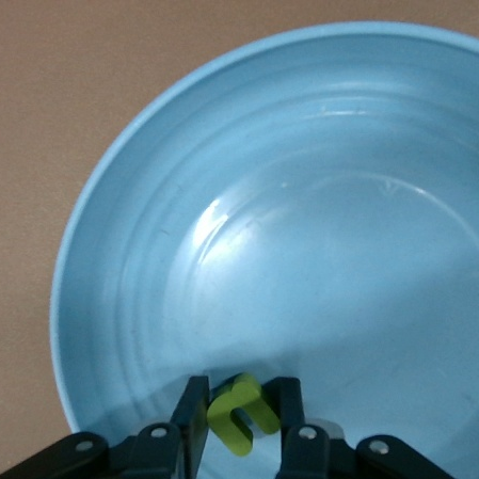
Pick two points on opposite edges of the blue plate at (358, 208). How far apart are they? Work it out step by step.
Physical size: about 13.5 cm
Opposite edges: (326, 419), (395, 24)
Apparent size = sqrt((395 - 326)^2 + (419 - 24)^2) = 401 px
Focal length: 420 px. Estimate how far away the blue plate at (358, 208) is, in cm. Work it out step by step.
Distance = focal length * physical size / apparent size = 420 * 13.5 / 401 = 14.1 cm
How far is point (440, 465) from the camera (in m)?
0.157
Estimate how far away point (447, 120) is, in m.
0.133
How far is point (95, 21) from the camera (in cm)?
14.8
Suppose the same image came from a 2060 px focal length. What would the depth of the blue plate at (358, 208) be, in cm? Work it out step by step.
Distance = focal length * physical size / apparent size = 2060 * 13.5 / 401 = 69.4 cm
